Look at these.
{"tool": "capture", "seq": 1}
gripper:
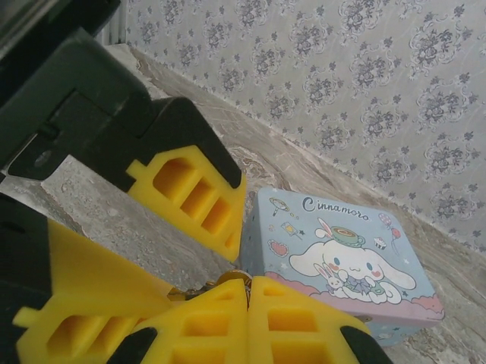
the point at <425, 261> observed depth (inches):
17
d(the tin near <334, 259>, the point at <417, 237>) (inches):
11
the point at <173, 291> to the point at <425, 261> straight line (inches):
17
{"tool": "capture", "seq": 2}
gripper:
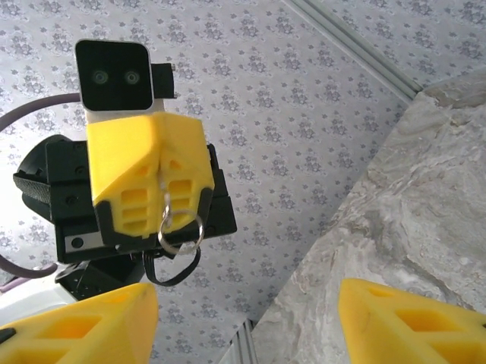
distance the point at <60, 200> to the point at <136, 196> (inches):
3
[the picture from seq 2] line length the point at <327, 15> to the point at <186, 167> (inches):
29
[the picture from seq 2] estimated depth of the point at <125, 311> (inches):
3
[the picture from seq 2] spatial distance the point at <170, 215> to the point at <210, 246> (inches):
25
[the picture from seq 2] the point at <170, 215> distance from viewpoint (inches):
5
